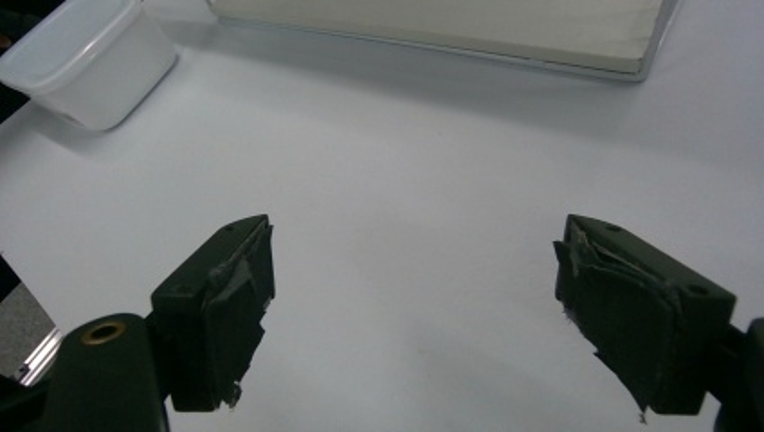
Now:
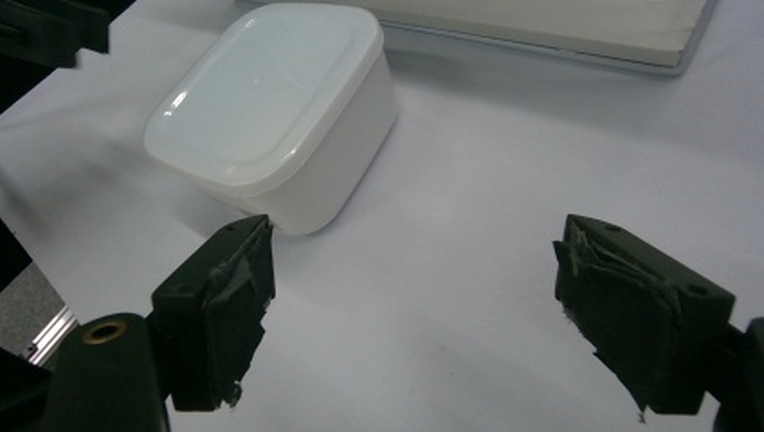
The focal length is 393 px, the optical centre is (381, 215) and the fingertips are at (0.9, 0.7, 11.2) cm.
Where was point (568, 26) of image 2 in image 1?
[534, 36]
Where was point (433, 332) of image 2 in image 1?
[425, 333]
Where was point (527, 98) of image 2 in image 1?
[497, 105]
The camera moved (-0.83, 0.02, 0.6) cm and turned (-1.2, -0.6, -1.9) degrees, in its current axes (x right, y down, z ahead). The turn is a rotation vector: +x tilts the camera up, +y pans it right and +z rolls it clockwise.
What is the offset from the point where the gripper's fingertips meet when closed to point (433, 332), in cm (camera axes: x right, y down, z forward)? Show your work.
In image 1: (425, 333)
Lens distortion: small
Corrected for the turn = (425, 333) rotated by (1.2, 0.6, 1.9) degrees = (425, 326)
Disparity in x = 425 − 433 = -8 px, too small to triangulate
Depth by eye ≈ 18.1 cm
Right of the camera = (x − centre x) × depth ÷ focal length = (433 − 381) × 18.1 ÷ 393 = 2.4 cm
Down from the camera = (y − centre y) × depth ÷ focal length = (332 − 215) × 18.1 ÷ 393 = 5.4 cm
From the fingertips = (right, down, depth) − fingertips = (2.4, 5.4, 18.1) − (0.9, 0.7, 11.2) = (1.5, 4.7, 6.9) cm
Between the fingers? no
